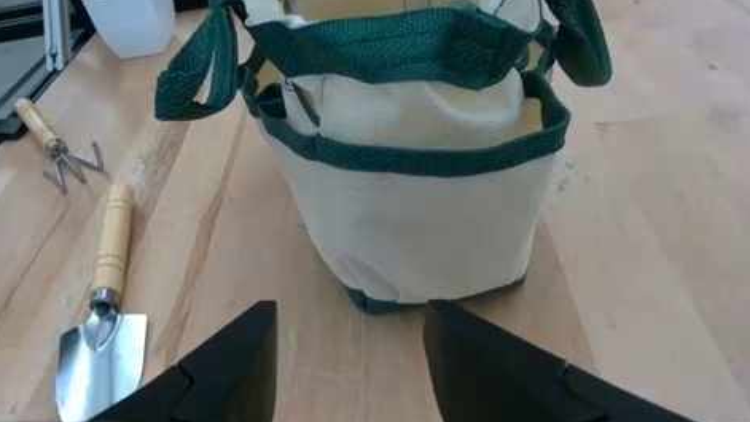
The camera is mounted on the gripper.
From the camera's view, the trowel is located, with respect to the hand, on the left.
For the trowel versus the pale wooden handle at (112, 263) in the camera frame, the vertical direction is down.
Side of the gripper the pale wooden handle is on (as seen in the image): left
